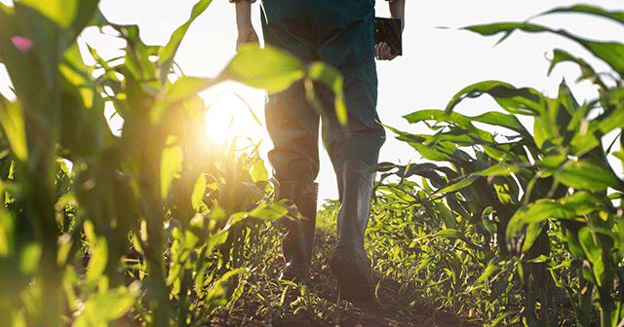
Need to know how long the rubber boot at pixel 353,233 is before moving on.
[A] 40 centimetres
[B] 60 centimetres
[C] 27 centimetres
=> [A]
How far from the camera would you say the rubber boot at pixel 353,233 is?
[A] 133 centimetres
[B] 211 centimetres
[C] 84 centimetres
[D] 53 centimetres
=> [A]
